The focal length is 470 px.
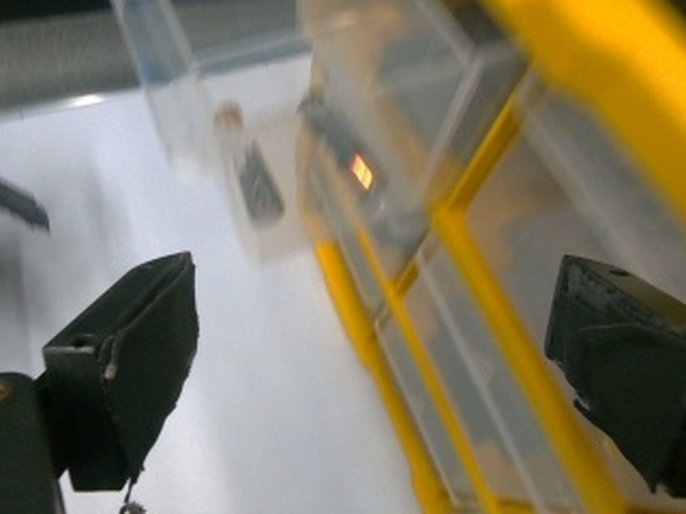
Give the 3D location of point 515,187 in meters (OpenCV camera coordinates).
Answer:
(0.055, -0.022, 0.151)

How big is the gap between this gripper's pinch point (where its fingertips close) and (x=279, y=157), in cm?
3.8

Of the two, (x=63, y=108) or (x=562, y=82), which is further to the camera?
(x=63, y=108)

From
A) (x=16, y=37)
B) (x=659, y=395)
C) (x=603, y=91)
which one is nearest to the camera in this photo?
(x=659, y=395)

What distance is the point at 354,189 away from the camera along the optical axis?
0.151m

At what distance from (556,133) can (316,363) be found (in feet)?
0.940

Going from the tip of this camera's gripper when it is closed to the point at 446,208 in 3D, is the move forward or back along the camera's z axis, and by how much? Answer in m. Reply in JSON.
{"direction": "forward", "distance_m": 0.071}

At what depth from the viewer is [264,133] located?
0.349ft

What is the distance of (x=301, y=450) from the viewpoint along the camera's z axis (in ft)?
1.127

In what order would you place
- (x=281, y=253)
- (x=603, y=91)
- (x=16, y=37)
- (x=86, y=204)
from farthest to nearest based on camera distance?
(x=16, y=37)
(x=86, y=204)
(x=281, y=253)
(x=603, y=91)

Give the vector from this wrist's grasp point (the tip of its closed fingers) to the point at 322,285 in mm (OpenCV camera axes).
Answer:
(-22, 18, 288)

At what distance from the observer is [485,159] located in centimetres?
15.5

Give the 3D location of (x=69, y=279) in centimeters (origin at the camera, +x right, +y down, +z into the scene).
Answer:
(-22.7, 1.9, 37.7)

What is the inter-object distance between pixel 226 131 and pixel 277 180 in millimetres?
29

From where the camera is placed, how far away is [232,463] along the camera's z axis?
13.16 inches

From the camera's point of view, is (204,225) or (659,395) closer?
(659,395)

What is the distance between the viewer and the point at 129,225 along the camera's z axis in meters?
0.403

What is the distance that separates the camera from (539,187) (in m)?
0.143

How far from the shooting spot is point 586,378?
85mm

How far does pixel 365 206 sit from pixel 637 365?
0.105 metres

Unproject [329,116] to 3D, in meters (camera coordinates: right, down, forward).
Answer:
(-0.003, -0.034, 0.112)

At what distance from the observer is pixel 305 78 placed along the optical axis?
19.62 inches

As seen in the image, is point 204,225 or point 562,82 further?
point 204,225

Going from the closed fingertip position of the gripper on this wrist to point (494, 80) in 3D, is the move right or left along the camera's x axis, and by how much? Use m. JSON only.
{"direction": "right", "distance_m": 0.035}

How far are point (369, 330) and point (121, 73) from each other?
49.45 inches

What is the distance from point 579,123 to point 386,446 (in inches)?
11.60
